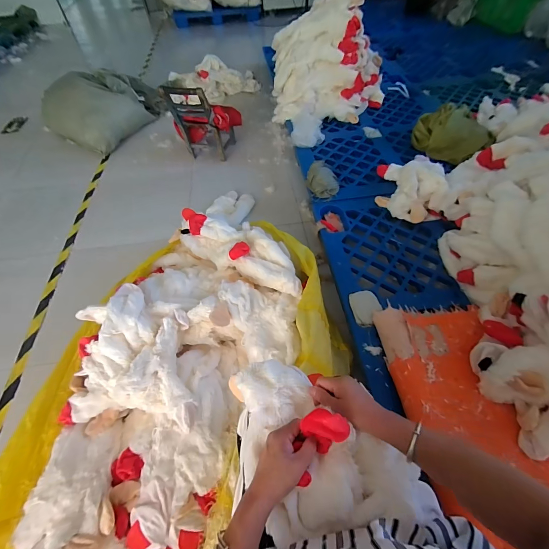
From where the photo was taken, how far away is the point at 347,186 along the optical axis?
144.4cm

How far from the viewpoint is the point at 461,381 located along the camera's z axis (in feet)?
2.780

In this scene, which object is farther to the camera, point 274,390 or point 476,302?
point 476,302

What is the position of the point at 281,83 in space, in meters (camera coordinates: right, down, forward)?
(0.049, -1.301, 1.987)

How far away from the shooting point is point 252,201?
1560 millimetres

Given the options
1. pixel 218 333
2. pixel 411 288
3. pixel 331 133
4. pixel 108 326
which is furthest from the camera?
pixel 331 133

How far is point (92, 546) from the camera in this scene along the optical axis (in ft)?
2.158

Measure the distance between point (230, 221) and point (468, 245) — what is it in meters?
1.030

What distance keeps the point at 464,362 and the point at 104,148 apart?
2320mm

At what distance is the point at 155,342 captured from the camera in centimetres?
88.3

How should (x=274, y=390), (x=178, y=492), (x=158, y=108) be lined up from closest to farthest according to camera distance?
(x=274, y=390)
(x=178, y=492)
(x=158, y=108)

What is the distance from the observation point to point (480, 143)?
1546mm

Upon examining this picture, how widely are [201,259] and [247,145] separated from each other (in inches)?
45.37

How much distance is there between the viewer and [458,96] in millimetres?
2145

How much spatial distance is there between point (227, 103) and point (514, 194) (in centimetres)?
227.8

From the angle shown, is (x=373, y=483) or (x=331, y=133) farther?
(x=331, y=133)

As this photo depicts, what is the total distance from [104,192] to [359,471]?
181.2 cm

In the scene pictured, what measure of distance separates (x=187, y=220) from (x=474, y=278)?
3.523ft

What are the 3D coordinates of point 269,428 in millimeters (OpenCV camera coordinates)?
(-9, 266, 504)

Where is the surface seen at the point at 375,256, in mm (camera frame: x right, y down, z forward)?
(411, -71, 1185)

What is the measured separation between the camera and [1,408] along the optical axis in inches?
39.42

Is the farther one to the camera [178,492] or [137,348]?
[137,348]

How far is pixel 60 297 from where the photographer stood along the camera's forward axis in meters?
1.296
